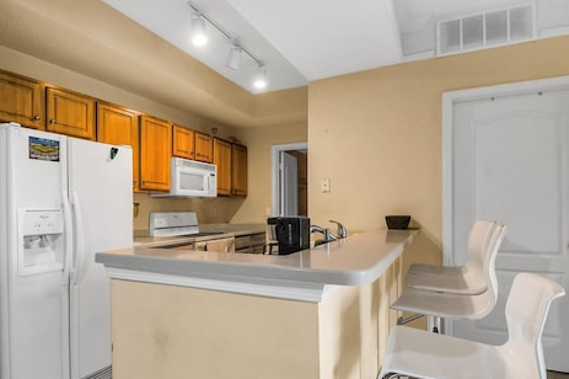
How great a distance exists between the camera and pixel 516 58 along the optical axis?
2.74 m

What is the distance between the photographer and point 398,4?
2669 mm

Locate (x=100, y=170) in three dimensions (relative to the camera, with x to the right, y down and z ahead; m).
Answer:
(-1.27, -0.13, 2.42)

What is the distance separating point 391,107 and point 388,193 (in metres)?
0.73

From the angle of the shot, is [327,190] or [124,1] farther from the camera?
[327,190]

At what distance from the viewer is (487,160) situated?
2854 millimetres

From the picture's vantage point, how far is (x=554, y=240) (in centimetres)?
270

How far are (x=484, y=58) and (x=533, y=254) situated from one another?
59.7 inches

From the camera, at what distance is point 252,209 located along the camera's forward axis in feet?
16.2

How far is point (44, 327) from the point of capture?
206 cm

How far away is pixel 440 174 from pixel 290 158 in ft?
8.67

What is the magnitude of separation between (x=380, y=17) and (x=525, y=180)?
1631mm

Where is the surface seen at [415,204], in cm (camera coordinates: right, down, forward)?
(106, 13, 297)

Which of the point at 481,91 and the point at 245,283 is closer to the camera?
the point at 245,283

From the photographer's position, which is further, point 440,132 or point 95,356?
point 440,132

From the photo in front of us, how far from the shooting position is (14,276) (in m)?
1.94

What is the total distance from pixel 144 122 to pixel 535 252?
11.4ft

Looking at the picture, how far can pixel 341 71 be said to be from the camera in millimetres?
3197

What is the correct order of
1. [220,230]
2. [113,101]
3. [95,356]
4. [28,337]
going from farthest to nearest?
[220,230]
[113,101]
[95,356]
[28,337]

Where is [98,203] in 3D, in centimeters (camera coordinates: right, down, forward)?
(-127, 10, 240)

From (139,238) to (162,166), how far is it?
0.75 metres

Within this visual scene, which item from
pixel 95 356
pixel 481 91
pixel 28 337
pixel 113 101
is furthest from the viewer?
pixel 113 101

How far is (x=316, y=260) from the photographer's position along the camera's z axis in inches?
44.4
